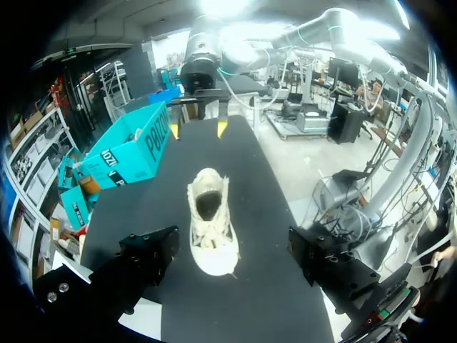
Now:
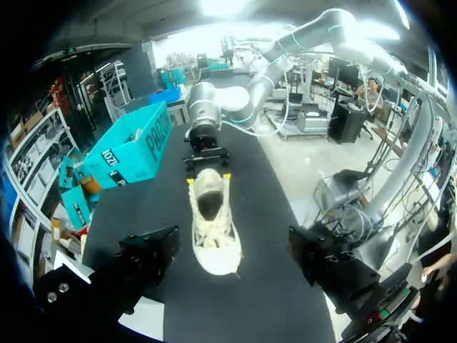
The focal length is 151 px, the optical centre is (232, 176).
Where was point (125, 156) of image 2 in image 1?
[124, 156]
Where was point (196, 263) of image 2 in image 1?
[193, 263]
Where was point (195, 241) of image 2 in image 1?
[192, 241]
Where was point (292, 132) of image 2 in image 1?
[292, 132]
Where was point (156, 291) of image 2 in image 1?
[154, 292]
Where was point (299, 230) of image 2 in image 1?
[298, 230]
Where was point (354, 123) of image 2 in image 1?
[353, 123]
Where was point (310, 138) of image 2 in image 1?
[309, 138]
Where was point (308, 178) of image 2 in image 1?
[307, 178]
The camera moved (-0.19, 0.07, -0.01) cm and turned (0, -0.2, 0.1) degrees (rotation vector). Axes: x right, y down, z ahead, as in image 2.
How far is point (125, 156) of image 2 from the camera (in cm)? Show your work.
Match in image 1: (124, 156)
Lens distortion: too large to triangulate
Depth by eye ≈ 38.7 cm
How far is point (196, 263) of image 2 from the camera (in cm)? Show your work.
Match in image 1: (193, 263)
Lens distortion: too large to triangulate
Depth by eye ≈ 28.0 cm
